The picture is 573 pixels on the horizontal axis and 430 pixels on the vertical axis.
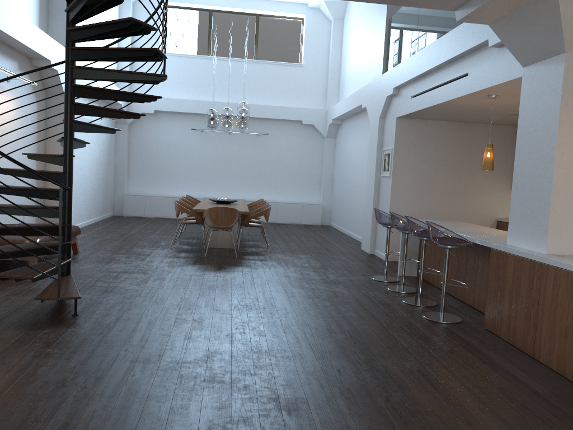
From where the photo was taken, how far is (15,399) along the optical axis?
2.92 meters

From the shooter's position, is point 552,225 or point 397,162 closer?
point 552,225

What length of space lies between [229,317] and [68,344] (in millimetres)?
1491

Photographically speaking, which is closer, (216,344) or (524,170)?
(216,344)

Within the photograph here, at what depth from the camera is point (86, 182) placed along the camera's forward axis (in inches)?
439

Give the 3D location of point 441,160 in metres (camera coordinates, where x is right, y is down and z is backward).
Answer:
(2.72, -0.96, -8.73)

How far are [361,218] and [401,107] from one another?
3509 millimetres

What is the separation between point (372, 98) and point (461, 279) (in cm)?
481

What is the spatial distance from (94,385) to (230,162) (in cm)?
1159

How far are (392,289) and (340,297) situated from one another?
0.92 m

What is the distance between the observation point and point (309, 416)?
2.91m

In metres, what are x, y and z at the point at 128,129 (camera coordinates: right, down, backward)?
(-4.44, -2.41, -13.94)

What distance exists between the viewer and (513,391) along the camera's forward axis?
135 inches

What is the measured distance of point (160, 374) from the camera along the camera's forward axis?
339 cm

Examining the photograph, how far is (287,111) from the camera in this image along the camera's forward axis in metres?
14.2

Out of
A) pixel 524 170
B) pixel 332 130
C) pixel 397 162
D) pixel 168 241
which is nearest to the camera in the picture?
pixel 524 170

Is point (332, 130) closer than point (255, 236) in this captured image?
No

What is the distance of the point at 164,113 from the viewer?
556 inches

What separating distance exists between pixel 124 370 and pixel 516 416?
8.43 ft

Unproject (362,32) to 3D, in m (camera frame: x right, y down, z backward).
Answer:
(1.83, -4.40, -11.98)

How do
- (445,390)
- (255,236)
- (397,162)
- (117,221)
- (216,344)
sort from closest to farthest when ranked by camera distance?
(445,390) → (216,344) → (397,162) → (255,236) → (117,221)

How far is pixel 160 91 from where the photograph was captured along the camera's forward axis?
553 inches

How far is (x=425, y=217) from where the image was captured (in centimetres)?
879
